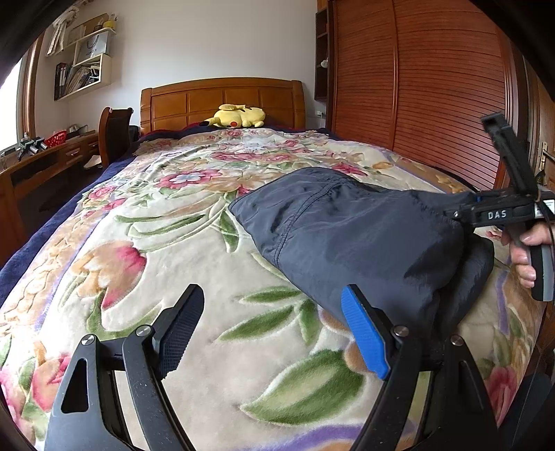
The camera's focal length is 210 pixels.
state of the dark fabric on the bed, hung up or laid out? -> laid out, rumpled
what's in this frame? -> A bedroom with a flower-patterned cover on the bed, dark cloth lying on it, a yellow plush at the far end, and black gripper parts at the edges of the view.
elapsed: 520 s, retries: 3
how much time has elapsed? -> 520 s have elapsed.
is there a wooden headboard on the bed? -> Yes, the bed has a wooden headboard.
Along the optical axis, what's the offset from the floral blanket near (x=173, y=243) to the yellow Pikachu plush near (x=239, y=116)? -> 107.9 cm farther.
